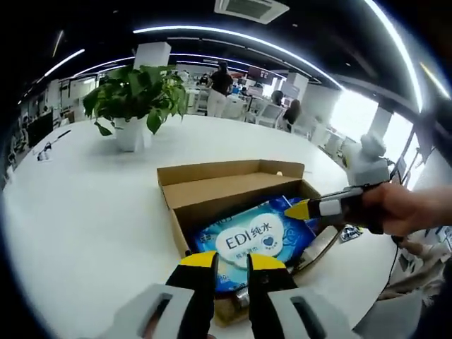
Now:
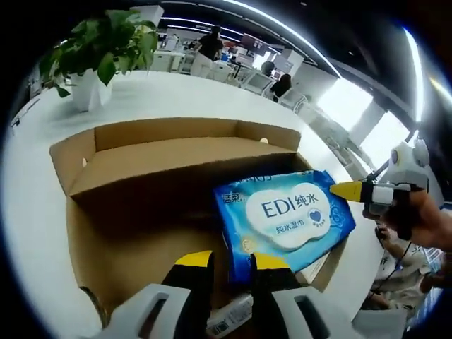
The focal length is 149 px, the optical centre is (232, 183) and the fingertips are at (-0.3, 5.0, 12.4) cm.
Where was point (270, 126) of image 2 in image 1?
[282, 162]
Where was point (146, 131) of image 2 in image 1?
[196, 172]
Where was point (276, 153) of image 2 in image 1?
[288, 182]
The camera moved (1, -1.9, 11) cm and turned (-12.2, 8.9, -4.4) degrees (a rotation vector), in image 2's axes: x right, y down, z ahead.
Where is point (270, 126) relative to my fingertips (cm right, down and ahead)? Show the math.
Same point in image 1: (282, 162)
Lens distortion: small
With the camera's turn undone = (282, 162) rotated by (12.2, -8.9, 4.4) degrees = (262, 133)
Disparity in x = 262 - 270 = -8 px, too small to triangulate
Depth by eye ≈ 26.9 cm
Right of the camera ≈ 7.3 cm
Down from the camera ≈ -11.2 cm
From the fingertips = (right, down, depth) - fingertips = (7.3, -11.2, 26.9) - (-0.3, 5.0, 12.4) = (7.6, -16.2, 14.5) cm
Between the fingers? no
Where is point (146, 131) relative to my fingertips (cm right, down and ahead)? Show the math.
Same point in image 1: (196, 172)
Lens distortion: too large to triangulate
Depth by eye ≈ 20.1 cm
Right of the camera ≈ -13.9 cm
Down from the camera ≈ -8.4 cm
From the fingertips = (right, down, depth) - fingertips = (-13.9, -8.4, 20.1) - (-0.3, 5.0, 12.4) = (-13.6, -13.4, 7.7) cm
Between the fingers? no
